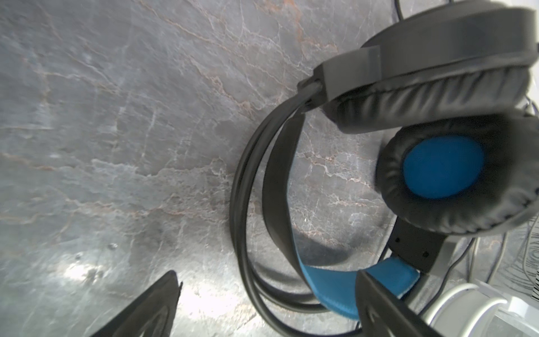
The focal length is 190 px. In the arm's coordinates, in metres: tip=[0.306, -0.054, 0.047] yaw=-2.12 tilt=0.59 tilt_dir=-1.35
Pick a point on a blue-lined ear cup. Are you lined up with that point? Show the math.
Blue-lined ear cup: pixel (457, 169)
Spot straight below the gripper: (241, 248)
Offset right in the image ≈ 0.143 m
Offset up in the image ≈ 0.049 m
Image right, in the arm's axes = (cos(yaw), sin(yaw)) = (cos(-2.12), sin(-2.12)) = (-0.522, -0.853)
Image up, in the arm's axes = (-sin(yaw), cos(yaw)) = (0.853, -0.522)
Move = offset right × image right + offset up × image up = 0.143 × (-0.522, -0.853) + 0.049 × (0.853, -0.522) = (-0.033, -0.148) m
New position = tip + move = (0.306, -0.054) + (-0.033, -0.148) = (0.273, -0.202) m
Length of the move = √((-0.033)² + (-0.148)²) = 0.152 m
Lined up (within 0.02 m)? 0.152 ≥ 0.02, so no
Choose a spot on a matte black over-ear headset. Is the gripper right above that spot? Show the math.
Matte black over-ear headset: pixel (436, 77)
Spot straight below the gripper: (241, 248)
Offset right in the image ≈ 0.076 m
Offset up in the image ≈ 0.093 m
Image right, in the arm's axes = (cos(yaw), sin(yaw)) = (cos(-2.12), sin(-2.12)) = (-0.522, -0.853)
Image up, in the arm's axes = (-sin(yaw), cos(yaw)) = (0.853, -0.522)
Move = offset right × image right + offset up × image up = 0.076 × (-0.522, -0.853) + 0.093 × (0.853, -0.522) = (0.040, -0.113) m
New position = tip + move = (0.306, -0.054) + (0.040, -0.113) = (0.346, -0.167) m
Length of the move = √(0.040² + (-0.113)²) = 0.120 m
Lined up (within 0.02 m)? 0.120 ≥ 0.02, so no
